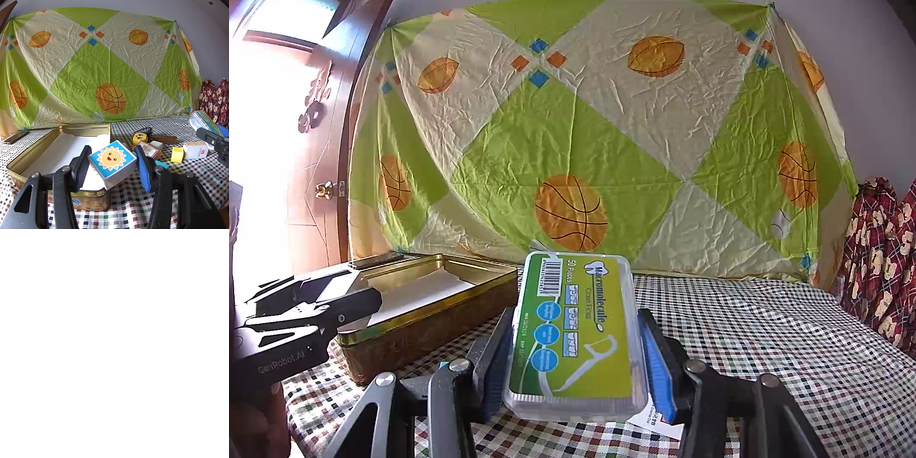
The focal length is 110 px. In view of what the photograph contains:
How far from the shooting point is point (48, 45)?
39.3cm

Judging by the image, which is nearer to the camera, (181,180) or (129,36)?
(181,180)

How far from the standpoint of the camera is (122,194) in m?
0.140

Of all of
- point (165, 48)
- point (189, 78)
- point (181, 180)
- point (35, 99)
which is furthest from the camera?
point (189, 78)

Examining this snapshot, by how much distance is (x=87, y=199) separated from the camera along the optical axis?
0.323ft

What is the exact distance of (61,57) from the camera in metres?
0.429

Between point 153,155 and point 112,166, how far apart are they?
159mm

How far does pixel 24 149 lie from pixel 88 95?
368mm

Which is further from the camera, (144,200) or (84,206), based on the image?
(144,200)

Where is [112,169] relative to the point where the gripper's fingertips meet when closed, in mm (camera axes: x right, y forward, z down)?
(1, -44, 5)

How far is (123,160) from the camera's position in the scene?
9.2 cm

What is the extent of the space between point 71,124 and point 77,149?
11.12 inches

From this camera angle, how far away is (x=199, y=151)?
19.5 cm

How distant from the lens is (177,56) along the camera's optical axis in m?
0.587

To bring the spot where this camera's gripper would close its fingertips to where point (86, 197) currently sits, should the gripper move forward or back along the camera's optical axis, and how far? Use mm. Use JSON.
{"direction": "back", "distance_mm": 31}

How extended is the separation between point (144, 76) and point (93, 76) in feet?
0.908

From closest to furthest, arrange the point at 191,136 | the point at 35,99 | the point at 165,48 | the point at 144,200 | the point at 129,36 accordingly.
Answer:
the point at 144,200 → the point at 191,136 → the point at 35,99 → the point at 129,36 → the point at 165,48

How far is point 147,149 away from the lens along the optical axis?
9.29 inches

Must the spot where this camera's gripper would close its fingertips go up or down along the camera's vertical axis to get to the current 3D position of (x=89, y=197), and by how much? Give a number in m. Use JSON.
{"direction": "down", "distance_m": 0.055}

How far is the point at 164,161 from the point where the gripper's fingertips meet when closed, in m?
0.171

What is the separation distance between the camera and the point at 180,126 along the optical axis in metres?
0.474

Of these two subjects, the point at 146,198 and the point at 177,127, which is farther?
the point at 177,127

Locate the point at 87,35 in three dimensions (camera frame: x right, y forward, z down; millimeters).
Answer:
(-139, 439, -417)

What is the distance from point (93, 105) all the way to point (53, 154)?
31.8cm

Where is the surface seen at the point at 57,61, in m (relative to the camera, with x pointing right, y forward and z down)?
(-0.275, 0.428, -0.264)

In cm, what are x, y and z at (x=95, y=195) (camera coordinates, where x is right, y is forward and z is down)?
(-2.2, 9.7, 9.3)
